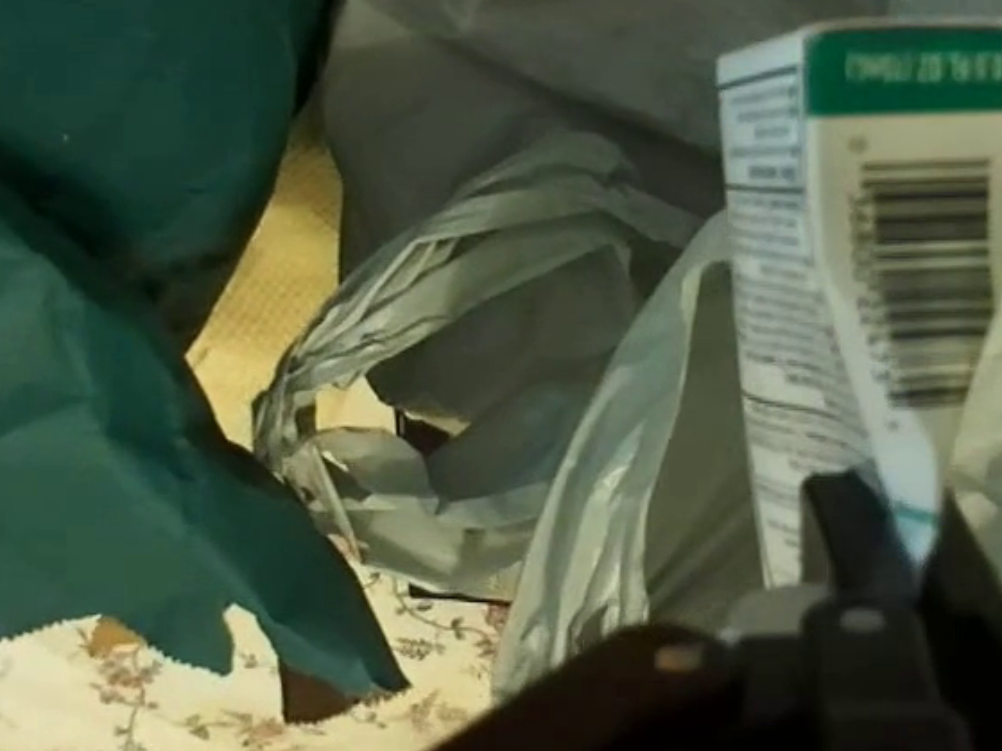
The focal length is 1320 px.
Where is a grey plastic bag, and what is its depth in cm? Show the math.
Location: (556, 219)
Opposite edges: (355, 550), (568, 134)
Apparent size = √((568 - 355)² + (550 - 134)²) = 467 px
Real size ≈ 13.0 cm
Depth = focal length × real size / apparent size = 1320 × 13.0 / 467 = 36.7 cm
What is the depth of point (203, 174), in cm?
36.1
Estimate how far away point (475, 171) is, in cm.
41.2
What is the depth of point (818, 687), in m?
0.115
